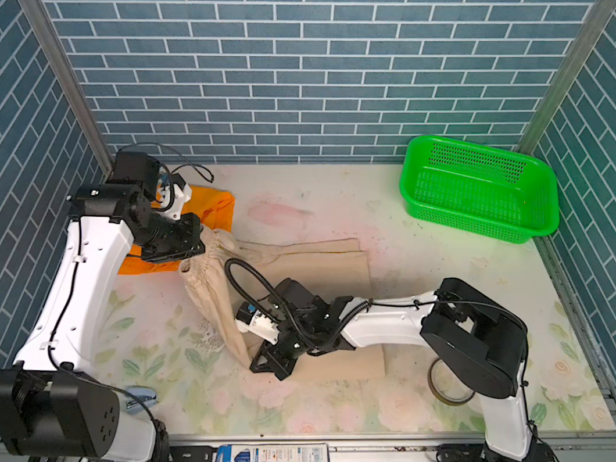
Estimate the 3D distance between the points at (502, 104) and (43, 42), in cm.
113.1
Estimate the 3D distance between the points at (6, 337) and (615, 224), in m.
1.256
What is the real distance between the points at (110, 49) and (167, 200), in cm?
53.0
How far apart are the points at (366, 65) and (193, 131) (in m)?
0.508
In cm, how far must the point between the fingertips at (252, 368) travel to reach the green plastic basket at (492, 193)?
79.2
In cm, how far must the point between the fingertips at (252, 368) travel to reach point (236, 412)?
8.3
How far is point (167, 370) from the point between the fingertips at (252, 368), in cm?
17.6
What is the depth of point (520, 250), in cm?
107.3
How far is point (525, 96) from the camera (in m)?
1.113
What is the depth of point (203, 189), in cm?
116.8
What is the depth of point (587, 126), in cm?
98.6
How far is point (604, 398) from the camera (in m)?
0.837
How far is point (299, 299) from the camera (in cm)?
73.6
